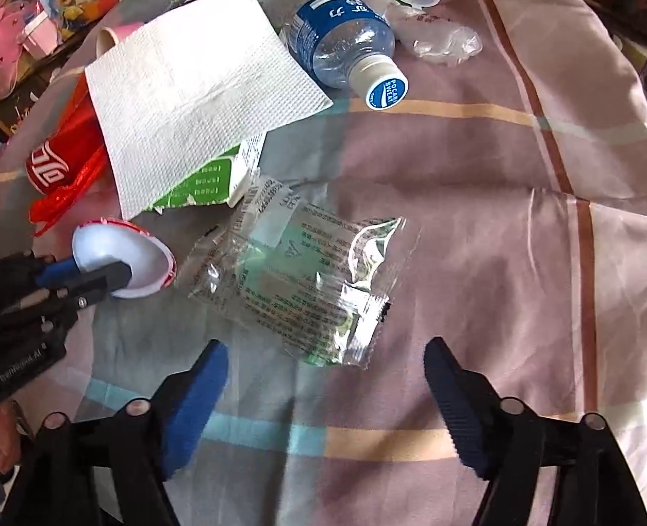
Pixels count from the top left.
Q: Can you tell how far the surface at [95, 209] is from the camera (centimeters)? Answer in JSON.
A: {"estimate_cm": 20.0}
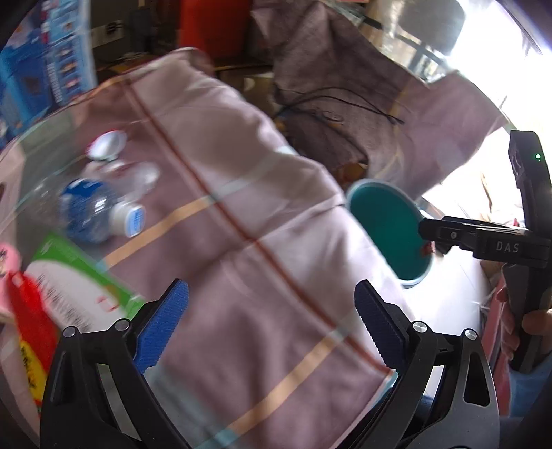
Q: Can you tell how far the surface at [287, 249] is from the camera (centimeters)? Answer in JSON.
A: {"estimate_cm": 20.0}
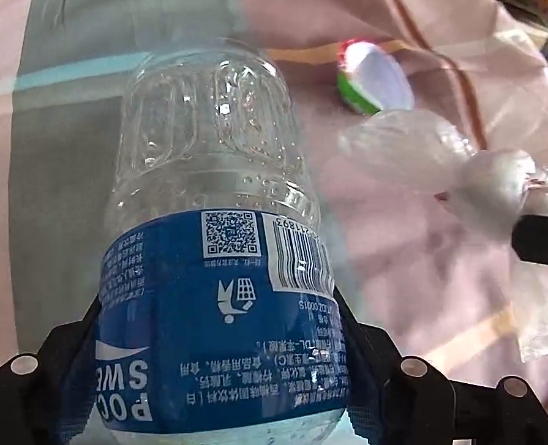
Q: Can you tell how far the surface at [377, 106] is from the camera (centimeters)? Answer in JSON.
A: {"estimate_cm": 19.4}
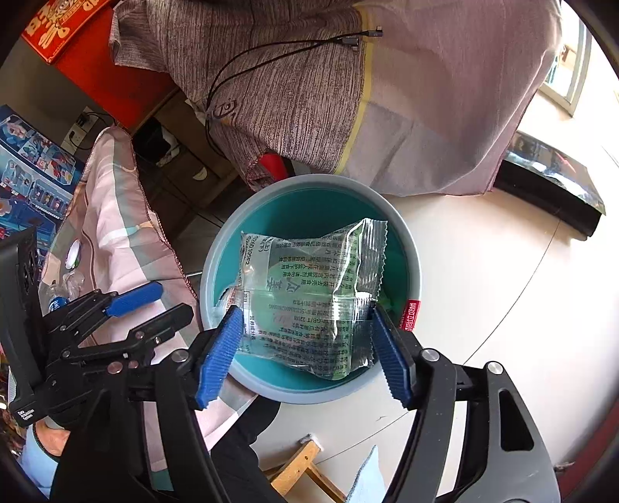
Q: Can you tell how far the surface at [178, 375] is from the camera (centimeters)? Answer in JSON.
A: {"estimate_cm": 6.5}
